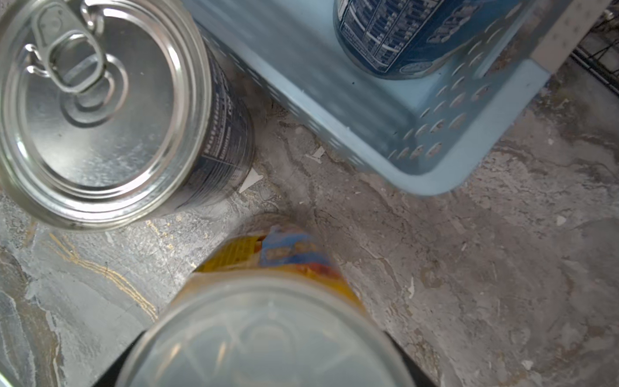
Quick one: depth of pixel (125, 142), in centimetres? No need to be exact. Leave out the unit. 9
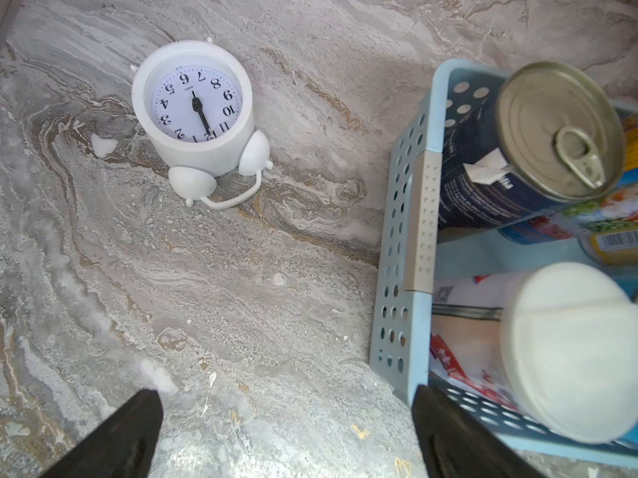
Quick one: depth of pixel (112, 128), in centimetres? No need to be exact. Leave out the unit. 21
